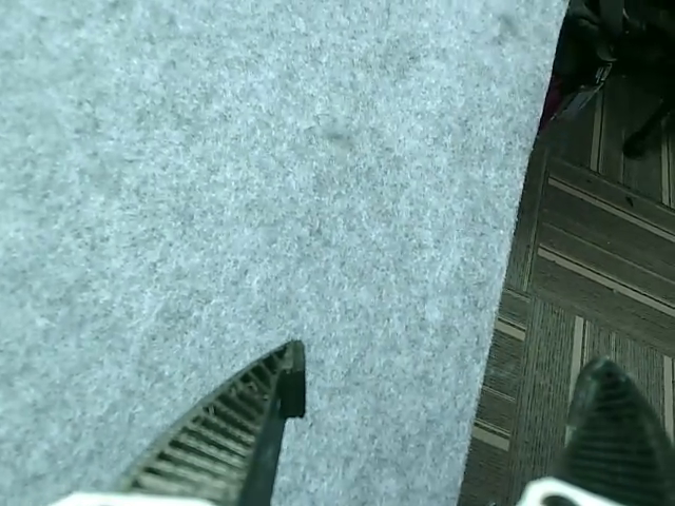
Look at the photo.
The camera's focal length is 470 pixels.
### How far is the spot at <493, 222> from me, looking through this camera? Give it in mm. Number only.
220

### For my depth test, please say which of the spot at <552, 177> and the spot at <518, 124> is the farther object.
spot at <552, 177>

### quick q: the spot at <288, 170> under 500 millimeters from the cam? Return a boolean.
True

### Work out how far the spot at <502, 444> is from the camera's viewpoint. Give it in mm. Number only.
960

### Roughly how far is the spot at <493, 222> from the spot at <552, 177> in the actual scene? Give it in mm. Number only.
1150

### Find the distance between the spot at <278, 213> and the camera. Give it in mm. Number only.
192

